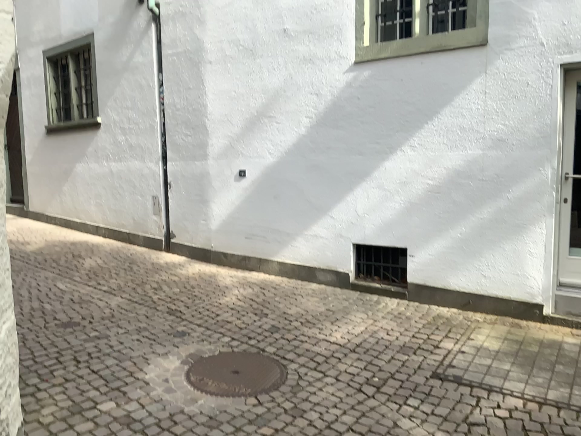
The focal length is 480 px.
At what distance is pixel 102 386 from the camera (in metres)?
3.28

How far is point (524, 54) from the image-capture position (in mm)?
4020

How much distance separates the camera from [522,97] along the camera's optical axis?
406 centimetres

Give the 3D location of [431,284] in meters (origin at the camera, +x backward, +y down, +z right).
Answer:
(-4.66, 0.63, 1.40)

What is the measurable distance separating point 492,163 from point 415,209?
2.67 ft

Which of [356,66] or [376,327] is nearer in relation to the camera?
[376,327]

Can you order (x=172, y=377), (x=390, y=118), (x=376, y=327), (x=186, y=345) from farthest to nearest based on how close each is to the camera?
(x=390, y=118) > (x=376, y=327) > (x=186, y=345) > (x=172, y=377)

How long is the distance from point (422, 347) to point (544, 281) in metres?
1.21

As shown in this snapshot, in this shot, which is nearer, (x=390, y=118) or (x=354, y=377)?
(x=354, y=377)

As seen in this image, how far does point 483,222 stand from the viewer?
14.2 ft

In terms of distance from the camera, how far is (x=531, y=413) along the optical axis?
2947 mm

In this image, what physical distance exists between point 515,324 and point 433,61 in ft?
8.10

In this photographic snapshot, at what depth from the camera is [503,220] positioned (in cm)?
423

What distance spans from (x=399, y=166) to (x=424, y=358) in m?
1.90

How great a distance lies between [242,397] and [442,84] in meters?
3.22

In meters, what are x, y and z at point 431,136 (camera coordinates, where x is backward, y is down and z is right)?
(-4.54, -0.77, 1.37)

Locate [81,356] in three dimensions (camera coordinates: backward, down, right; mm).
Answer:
(-3729, 1066, -1573)

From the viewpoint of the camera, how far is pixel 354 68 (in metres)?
4.94

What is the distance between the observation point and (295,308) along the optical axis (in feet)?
16.2

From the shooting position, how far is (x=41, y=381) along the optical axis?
10.8 ft

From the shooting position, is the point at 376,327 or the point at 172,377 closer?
the point at 172,377

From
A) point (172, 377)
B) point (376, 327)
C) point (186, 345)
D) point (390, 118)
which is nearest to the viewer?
point (172, 377)

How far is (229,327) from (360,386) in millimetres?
1549
